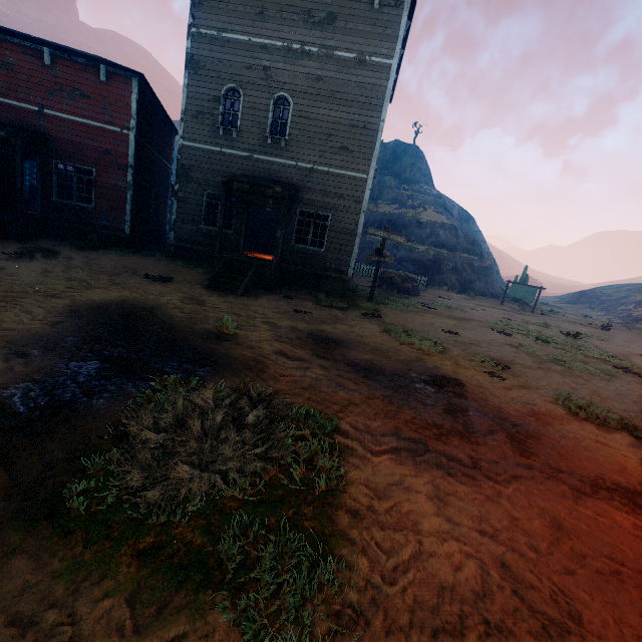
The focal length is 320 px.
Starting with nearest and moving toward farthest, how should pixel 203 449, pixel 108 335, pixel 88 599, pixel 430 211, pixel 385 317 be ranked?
1. pixel 88 599
2. pixel 203 449
3. pixel 108 335
4. pixel 385 317
5. pixel 430 211

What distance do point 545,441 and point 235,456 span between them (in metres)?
4.53

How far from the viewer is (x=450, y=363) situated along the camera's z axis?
7777mm

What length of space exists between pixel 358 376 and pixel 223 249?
34.0ft

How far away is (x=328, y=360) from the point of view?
6.25 metres

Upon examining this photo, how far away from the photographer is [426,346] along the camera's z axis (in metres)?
8.57

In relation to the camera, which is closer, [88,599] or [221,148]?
[88,599]

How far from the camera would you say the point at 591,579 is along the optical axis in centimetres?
257

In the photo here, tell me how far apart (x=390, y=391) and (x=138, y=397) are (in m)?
3.72

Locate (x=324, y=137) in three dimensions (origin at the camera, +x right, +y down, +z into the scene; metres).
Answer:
(0.14, -7.19, 12.61)

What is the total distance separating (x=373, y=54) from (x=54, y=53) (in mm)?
11682

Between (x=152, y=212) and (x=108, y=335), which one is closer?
(x=108, y=335)

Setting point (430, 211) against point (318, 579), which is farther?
point (430, 211)

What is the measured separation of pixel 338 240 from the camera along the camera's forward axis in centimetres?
1338

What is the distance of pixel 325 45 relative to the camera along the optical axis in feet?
39.2

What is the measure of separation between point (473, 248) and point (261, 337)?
3455cm

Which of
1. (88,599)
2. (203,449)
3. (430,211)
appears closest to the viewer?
(88,599)

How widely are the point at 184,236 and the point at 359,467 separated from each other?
1347 cm

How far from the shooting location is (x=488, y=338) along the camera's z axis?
1200 centimetres

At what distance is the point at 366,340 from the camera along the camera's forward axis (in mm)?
8234

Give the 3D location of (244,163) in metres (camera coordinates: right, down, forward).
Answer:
(-3.13, -6.45, 13.11)

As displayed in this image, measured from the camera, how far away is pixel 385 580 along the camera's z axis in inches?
88.0

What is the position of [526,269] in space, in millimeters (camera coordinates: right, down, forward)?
(22207, -5593, 34750)
